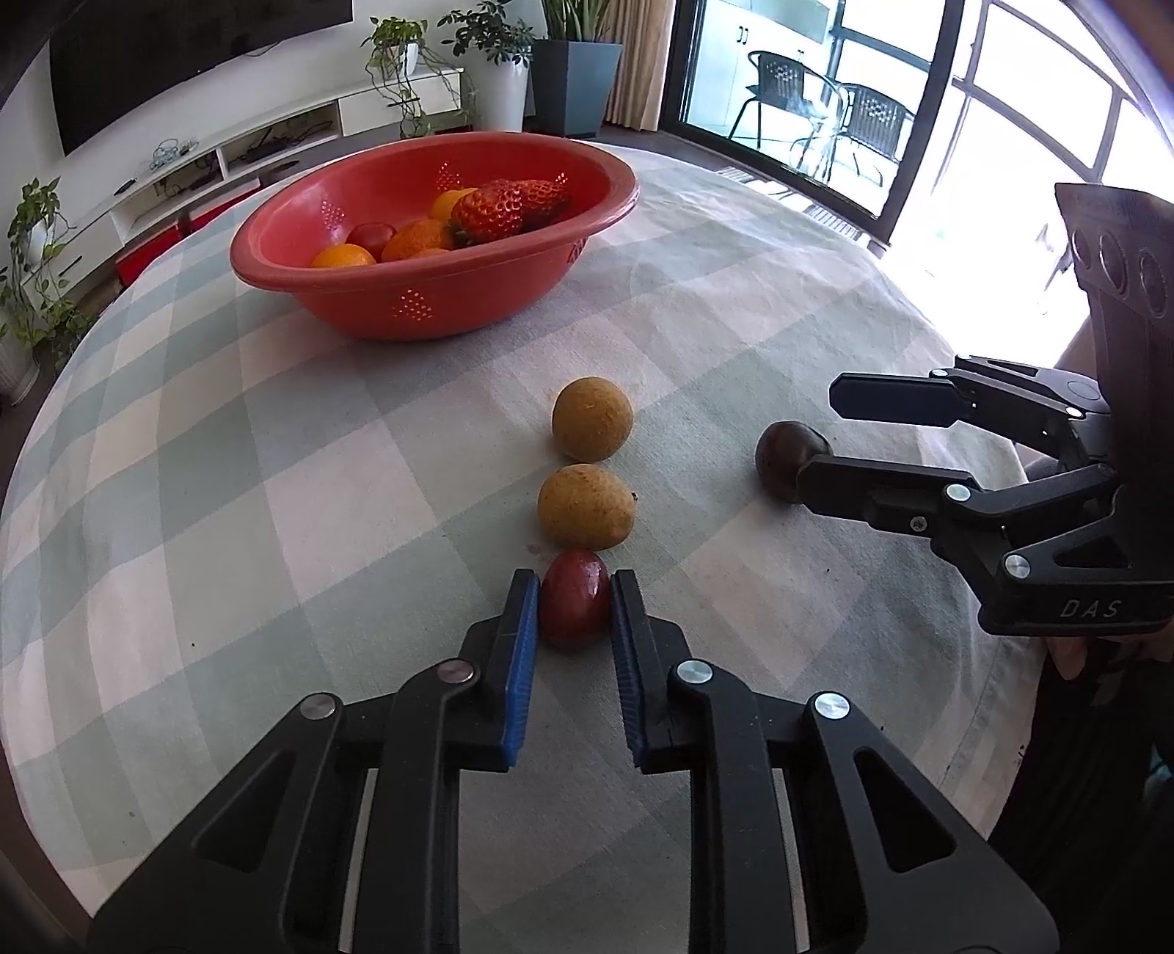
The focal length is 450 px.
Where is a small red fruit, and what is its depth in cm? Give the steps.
Location: (574, 599)
Edges: (572, 648), (577, 549)
Size in pixels = √((577 - 572)² + (648 - 549)²) = 99 px
Real size ≈ 2.7 cm
Depth = focal length · real size / size in pixels = 450 · 2.7 / 99 = 12.3 cm
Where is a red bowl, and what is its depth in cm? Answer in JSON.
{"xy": [434, 294], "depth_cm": 14.7}
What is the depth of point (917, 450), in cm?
17.2
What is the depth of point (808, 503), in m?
0.12
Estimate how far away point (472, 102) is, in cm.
146.2
